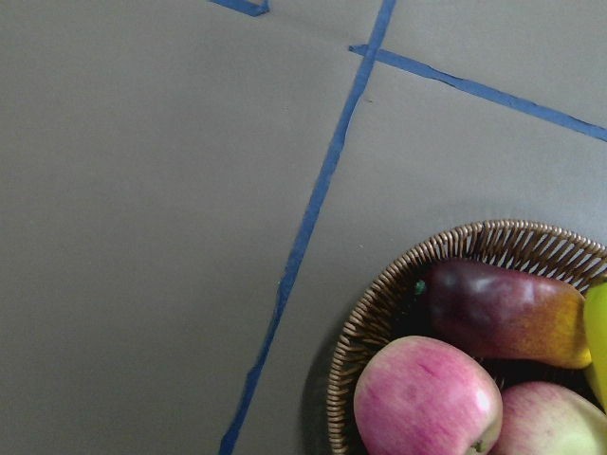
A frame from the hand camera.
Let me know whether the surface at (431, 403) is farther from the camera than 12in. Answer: Nope.
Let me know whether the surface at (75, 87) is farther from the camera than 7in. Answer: Yep.
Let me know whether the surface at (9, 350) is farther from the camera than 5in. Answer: Yep.
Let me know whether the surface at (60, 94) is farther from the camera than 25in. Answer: Nope.
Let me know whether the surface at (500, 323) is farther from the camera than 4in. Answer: Yep.
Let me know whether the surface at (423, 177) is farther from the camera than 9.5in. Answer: Yep.
